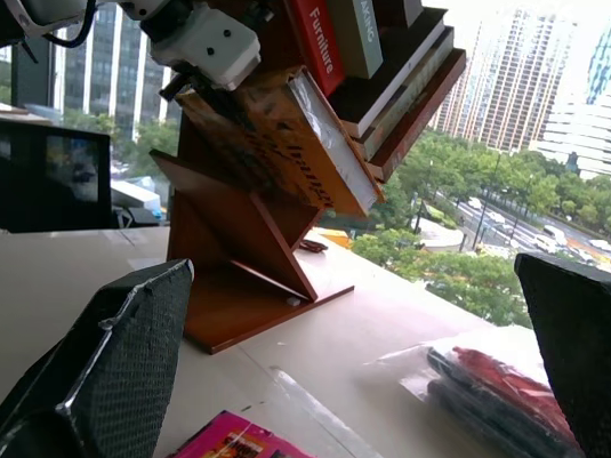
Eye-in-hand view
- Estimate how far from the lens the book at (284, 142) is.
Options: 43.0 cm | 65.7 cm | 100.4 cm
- 43.0 cm
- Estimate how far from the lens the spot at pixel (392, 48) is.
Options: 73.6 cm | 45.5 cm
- 45.5 cm
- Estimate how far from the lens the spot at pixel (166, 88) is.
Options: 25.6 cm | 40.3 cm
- 40.3 cm
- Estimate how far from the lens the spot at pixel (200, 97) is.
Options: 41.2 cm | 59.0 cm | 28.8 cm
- 41.2 cm
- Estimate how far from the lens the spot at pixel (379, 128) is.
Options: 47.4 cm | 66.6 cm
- 47.4 cm
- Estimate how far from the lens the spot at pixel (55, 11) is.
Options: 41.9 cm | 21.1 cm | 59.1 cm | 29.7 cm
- 29.7 cm
